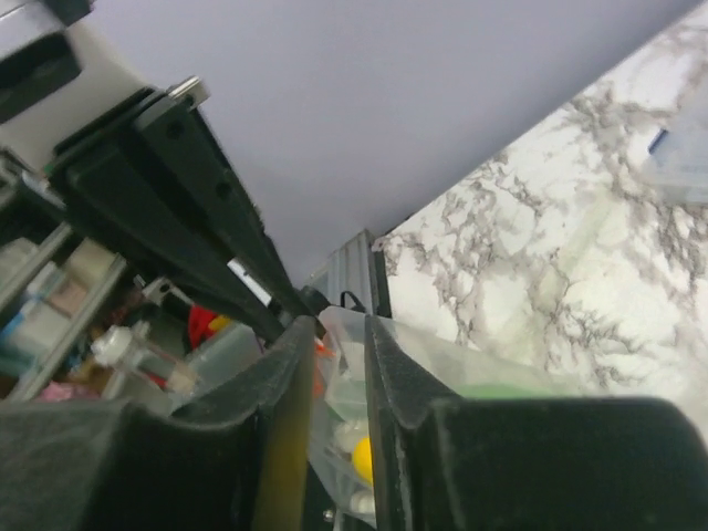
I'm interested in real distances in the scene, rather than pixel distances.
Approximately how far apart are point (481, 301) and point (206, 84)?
492mm

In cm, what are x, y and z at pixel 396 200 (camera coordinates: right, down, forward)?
(6.9, -11.6, 75.5)

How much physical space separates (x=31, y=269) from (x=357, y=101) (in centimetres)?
207.4

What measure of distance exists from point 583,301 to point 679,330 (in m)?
0.083

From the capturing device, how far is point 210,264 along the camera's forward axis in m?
0.194

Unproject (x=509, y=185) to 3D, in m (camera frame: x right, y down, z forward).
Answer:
(0.206, -0.111, 0.584)

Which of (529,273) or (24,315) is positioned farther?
(24,315)

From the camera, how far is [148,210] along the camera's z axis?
0.181m

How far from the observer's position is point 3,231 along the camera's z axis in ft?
6.757

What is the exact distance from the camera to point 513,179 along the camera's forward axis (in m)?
0.583

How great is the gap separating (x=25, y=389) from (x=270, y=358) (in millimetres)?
2252

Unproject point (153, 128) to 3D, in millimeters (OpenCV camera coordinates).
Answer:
(-82, -56, 173)

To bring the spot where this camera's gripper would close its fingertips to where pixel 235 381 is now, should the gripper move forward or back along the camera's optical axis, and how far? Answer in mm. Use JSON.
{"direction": "back", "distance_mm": 59}

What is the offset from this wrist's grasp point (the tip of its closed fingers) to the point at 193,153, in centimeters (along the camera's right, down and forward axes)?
(-6.4, -6.9, 3.6)

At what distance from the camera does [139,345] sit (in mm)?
831

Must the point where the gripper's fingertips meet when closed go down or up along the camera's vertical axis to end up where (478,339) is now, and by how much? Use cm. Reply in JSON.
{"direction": "down", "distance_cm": 5.6}

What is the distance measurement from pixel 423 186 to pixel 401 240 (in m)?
0.114

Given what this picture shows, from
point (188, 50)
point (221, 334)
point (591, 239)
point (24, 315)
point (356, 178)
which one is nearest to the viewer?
point (591, 239)

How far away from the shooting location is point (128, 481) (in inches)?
1.61

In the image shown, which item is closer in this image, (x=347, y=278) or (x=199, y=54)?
(x=199, y=54)

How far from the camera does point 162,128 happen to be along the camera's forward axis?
0.573 feet

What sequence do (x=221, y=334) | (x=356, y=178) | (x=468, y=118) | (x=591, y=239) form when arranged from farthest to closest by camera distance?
1. (x=221, y=334)
2. (x=356, y=178)
3. (x=468, y=118)
4. (x=591, y=239)

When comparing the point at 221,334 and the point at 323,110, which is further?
the point at 221,334

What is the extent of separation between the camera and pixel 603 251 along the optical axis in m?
0.416

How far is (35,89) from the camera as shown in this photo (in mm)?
159

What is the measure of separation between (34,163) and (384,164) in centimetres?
58.2

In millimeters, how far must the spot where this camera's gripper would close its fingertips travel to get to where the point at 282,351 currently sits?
40
